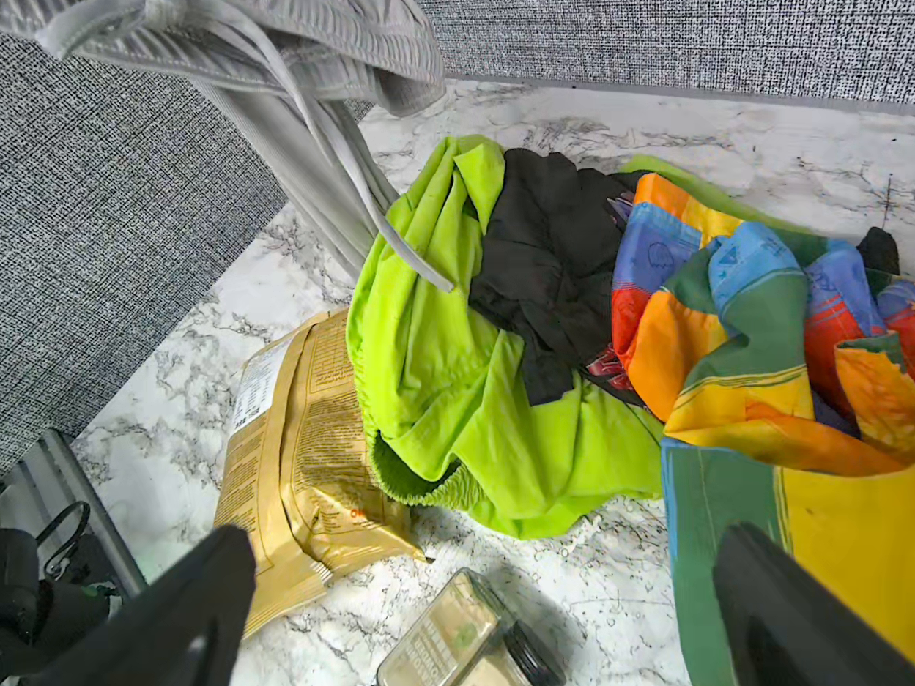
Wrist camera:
Where should a robot be, left or right of the gold snack bag at [297, 447], to push it away from the side edge of the picture it's nearest?
Options: right | left
=> left
Suppose you trimmed away the right half of the picture. Would most of the gold snack bag at [297, 447] remain?
Options: no | yes
=> yes
